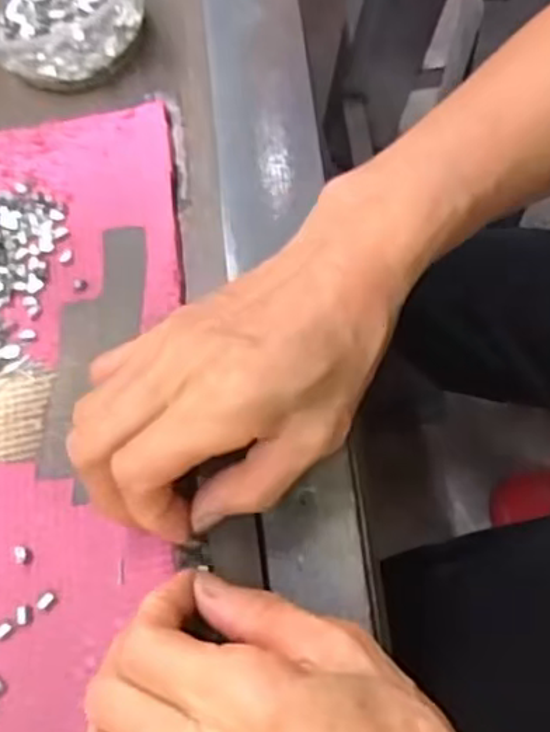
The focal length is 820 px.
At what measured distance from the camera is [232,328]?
0.911 ft

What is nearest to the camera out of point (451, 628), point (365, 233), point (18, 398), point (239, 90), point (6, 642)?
point (365, 233)

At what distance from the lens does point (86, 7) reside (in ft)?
1.428

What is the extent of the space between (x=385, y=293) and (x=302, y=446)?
0.202 feet

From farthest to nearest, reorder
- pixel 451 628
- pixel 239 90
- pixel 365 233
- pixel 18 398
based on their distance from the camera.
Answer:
pixel 451 628
pixel 239 90
pixel 18 398
pixel 365 233

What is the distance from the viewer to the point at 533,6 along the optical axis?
539 millimetres

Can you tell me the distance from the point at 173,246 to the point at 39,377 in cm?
8.1

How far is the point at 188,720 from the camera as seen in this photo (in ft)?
0.823

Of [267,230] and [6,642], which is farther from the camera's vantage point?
[267,230]

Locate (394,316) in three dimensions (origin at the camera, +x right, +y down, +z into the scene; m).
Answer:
(0.044, -0.018, 0.292)

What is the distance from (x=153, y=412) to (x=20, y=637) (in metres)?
0.117

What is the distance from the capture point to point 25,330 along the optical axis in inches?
14.81

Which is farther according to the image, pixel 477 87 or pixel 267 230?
pixel 267 230

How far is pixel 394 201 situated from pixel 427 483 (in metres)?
0.793

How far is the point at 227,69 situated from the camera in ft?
1.362

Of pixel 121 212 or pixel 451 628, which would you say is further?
pixel 451 628

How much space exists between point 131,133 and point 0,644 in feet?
0.763

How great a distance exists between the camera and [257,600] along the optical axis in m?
0.287

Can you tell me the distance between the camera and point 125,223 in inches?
15.30

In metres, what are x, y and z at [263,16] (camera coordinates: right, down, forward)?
(-0.004, -0.177, 0.421)

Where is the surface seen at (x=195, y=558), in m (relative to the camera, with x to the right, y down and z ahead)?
(-0.028, 0.073, 0.316)

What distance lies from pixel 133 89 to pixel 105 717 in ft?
0.977

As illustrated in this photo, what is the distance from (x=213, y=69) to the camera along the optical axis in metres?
0.418
